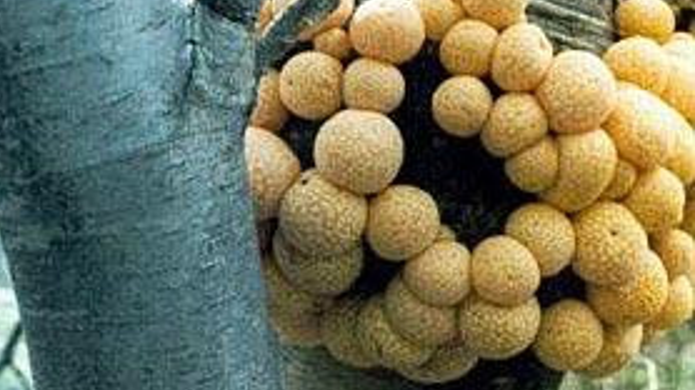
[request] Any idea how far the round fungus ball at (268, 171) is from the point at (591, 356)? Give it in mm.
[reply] 148 millimetres
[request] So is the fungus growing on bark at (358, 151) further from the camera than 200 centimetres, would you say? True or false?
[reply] False
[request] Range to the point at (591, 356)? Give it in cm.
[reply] 86.4 centimetres
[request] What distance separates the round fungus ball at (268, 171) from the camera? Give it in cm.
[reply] 83.4 centimetres
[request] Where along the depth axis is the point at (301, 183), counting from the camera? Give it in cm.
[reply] 82.9 centimetres
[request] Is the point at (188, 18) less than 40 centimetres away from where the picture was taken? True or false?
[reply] False
